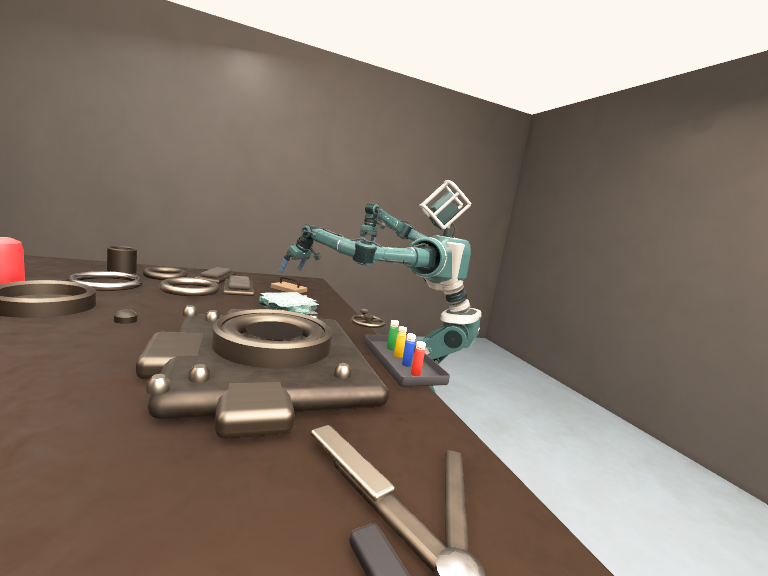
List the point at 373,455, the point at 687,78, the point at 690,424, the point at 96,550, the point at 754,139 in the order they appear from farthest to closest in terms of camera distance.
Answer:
1. the point at 687,78
2. the point at 690,424
3. the point at 754,139
4. the point at 373,455
5. the point at 96,550

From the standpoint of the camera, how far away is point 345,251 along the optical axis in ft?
4.89

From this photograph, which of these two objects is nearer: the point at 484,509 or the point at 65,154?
the point at 484,509

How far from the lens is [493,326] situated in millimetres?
4098

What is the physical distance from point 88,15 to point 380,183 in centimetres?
228.6

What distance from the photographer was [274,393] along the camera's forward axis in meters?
0.69

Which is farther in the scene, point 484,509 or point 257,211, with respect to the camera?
point 257,211

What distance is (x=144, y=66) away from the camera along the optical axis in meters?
2.60

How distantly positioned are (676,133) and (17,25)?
431.2 cm

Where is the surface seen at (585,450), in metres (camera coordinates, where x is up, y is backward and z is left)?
(-0.968, -2.211, -1.200)

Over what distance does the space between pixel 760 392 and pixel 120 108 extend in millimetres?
4337

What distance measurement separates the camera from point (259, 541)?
444mm

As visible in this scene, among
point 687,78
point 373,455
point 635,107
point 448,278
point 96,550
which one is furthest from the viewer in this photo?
point 635,107

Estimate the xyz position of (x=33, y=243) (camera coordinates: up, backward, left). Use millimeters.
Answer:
(312, -2606, 2461)

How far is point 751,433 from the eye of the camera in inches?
80.18

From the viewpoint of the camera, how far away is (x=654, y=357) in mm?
2527

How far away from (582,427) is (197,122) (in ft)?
11.48

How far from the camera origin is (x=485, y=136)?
11.952 feet

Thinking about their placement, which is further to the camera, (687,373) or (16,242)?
(687,373)

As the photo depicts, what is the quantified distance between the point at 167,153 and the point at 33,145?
78.8cm

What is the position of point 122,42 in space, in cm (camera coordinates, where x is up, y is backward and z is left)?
(167.0, -252.5, 177.9)

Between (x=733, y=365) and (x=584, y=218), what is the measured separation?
4.787 ft

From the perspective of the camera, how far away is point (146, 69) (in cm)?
260.4
